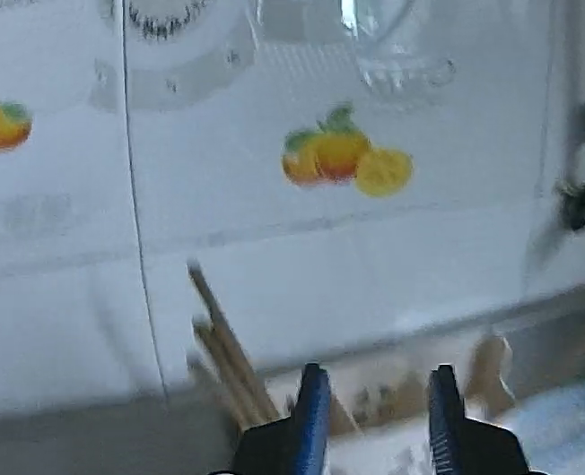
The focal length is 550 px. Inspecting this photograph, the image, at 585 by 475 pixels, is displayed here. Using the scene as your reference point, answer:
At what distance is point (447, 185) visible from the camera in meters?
0.41

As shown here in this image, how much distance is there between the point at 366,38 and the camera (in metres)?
0.35

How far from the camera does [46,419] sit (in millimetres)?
355

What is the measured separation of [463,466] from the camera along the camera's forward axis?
3.23 inches

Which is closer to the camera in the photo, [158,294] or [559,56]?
[158,294]

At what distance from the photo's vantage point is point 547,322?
0.47 m

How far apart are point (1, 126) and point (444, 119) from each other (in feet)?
1.00

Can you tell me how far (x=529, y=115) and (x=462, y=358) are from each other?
0.679 ft

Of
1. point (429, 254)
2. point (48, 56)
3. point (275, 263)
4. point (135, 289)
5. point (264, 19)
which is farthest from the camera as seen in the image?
point (429, 254)

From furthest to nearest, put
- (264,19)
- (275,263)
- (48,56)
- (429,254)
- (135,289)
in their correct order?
(429,254) → (275,263) → (135,289) → (264,19) → (48,56)

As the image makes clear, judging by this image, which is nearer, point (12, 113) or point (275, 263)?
point (12, 113)

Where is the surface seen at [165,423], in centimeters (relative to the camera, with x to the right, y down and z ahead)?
(-9.4, 13.2, 37.6)

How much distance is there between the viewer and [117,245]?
34.5 centimetres

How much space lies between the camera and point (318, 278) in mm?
403

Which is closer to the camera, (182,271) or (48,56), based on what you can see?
(48,56)

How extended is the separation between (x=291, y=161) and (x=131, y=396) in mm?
204

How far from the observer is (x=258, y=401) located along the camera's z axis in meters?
0.26

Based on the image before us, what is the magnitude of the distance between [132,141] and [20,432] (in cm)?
21.8

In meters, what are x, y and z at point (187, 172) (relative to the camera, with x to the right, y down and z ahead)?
(-0.067, -0.041, 0.345)

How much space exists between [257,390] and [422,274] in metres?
0.22

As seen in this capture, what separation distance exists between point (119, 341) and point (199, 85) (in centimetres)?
17.9

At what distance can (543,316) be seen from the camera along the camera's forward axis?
47.1 centimetres

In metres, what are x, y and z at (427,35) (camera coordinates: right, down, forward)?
(0.092, -0.144, 0.366)
